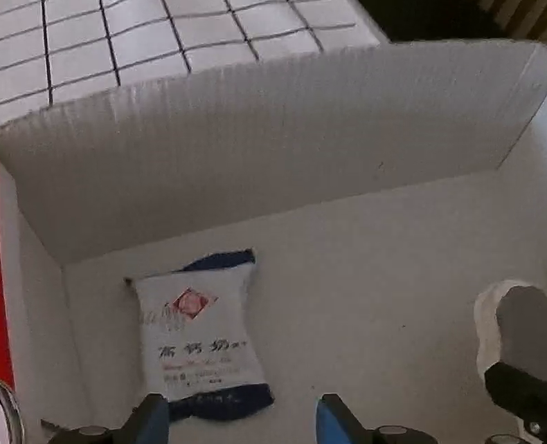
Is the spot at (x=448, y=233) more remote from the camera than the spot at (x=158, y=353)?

yes

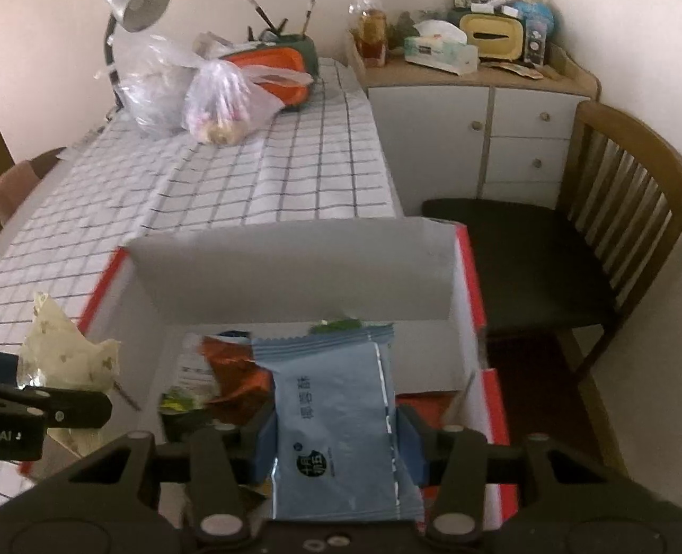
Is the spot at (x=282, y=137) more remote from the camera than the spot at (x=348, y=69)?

no

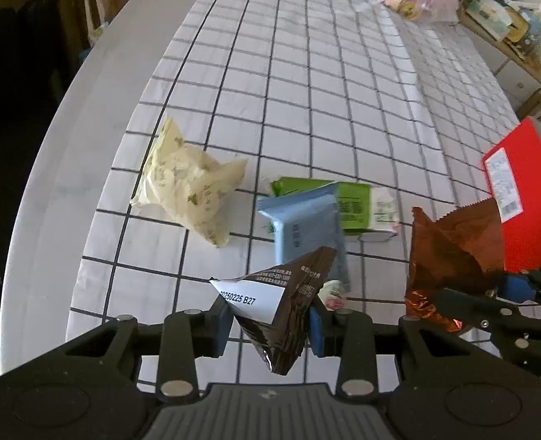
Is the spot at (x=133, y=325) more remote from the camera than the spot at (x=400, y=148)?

no

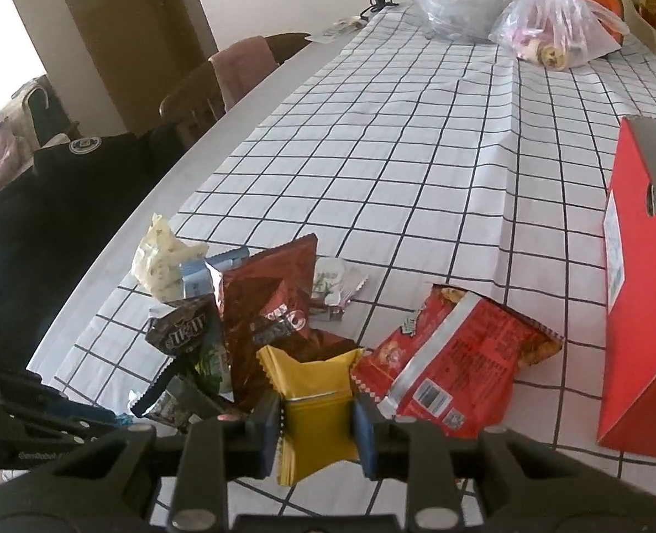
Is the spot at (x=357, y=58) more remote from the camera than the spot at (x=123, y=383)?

yes

